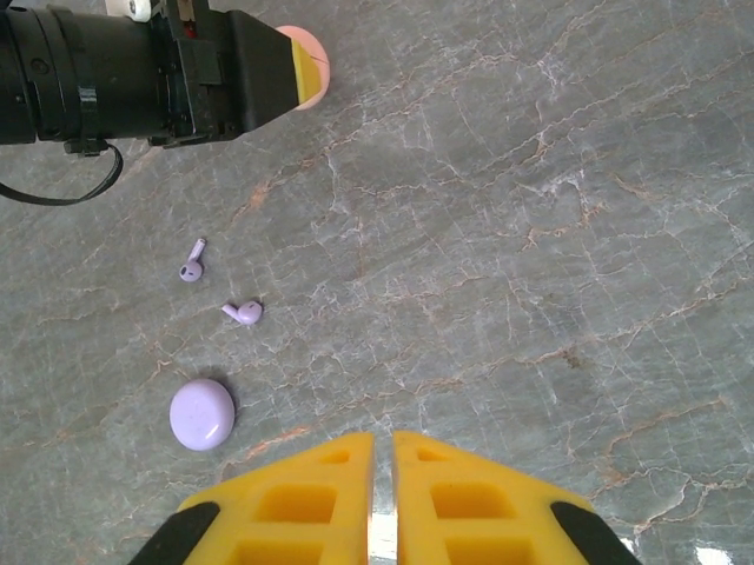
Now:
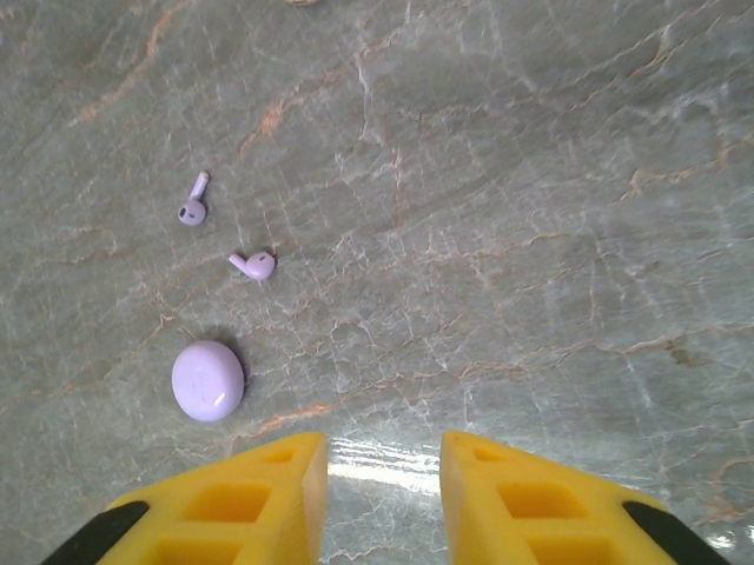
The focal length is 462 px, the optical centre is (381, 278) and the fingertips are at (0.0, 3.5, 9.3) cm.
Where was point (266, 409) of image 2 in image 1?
[254, 436]
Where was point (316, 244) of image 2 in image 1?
[296, 293]
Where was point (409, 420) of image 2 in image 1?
[376, 433]
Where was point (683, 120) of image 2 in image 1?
[559, 194]
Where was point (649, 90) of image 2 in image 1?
[535, 173]
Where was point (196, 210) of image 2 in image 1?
[194, 268]
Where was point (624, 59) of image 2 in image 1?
[517, 153]
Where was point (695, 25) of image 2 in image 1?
[560, 131]
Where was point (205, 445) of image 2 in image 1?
[197, 475]
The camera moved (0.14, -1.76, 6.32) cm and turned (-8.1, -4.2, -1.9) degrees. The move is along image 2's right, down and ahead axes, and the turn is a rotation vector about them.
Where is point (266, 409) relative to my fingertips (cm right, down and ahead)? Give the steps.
Same point in image 1: (254, 436)
Lens distortion: small
Corrected for the turn = (254, 436) rotated by (8.1, 4.2, 1.9) degrees = (290, 360)
Disparity in y = 360 - 409 = -49 px
Pixels from centre = 360 - 278 = 82 px
Depth = (focal length · move down - pixels from centre · move ahead) / disparity = (462 · (-1.76) - 82 · 6.32) / (-49) = (-813.12 - 518.24) / (-49) = -1331.36 / (-49) = 27.2 cm
Right of the camera = (x - centre x) · depth / focal length = (266 - 381) · 27.2 / 462 = -6.8 cm
Down from the camera = (y - centre y) · depth / focal length = (409 - 278) · 27.2 / 462 = 7.7 cm
From the fingertips = (right, down, depth) - fingertips = (-6.8, 7.7, 27.2) - (0.0, 3.5, 9.3) = (-6.8, 4.2, 17.9) cm
Between the fingers? no
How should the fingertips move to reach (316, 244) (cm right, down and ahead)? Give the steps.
Same point in image 1: (296, 293)
Lens distortion: small
Corrected for the turn = (296, 293) rotated by (8.1, 4.2, 1.9) degrees = (331, 225)
Disparity in y = 225 - 244 = -19 px
Pixels from centre = 225 - 278 = -53 px
Depth = (focal length · move down - pixels from centre · move ahead) / disparity = (462 · (-1.76) - (-53) · 6.32) / (-19) = (-813.12 - (-334.96)) / (-19) = -478.16 / (-19) = 25.2 cm
Right of the camera = (x - centre x) · depth / focal length = (316 - 381) · 25.2 / 462 = -3.5 cm
Down from the camera = (y - centre y) · depth / focal length = (244 - 278) · 25.2 / 462 = -1.9 cm
From the fingertips = (right, down, depth) - fingertips = (-3.5, -1.9, 25.2) - (0.0, 3.5, 9.3) = (-3.5, -5.4, 15.9) cm
Between the fingers? no
